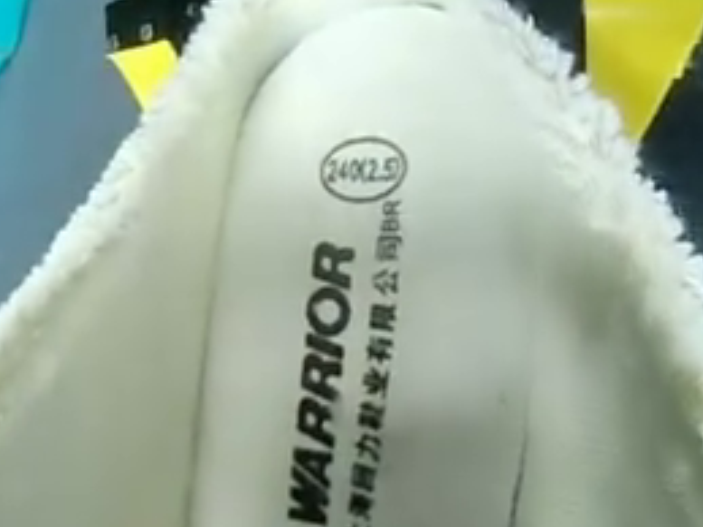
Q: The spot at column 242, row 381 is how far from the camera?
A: 4.2in.
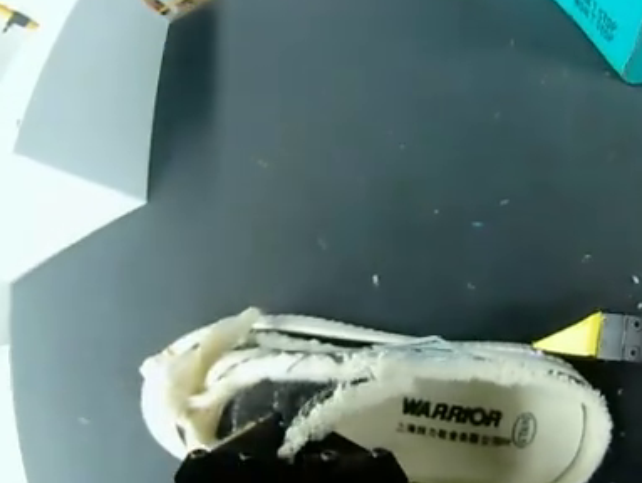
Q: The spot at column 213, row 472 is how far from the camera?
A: 2.9in.
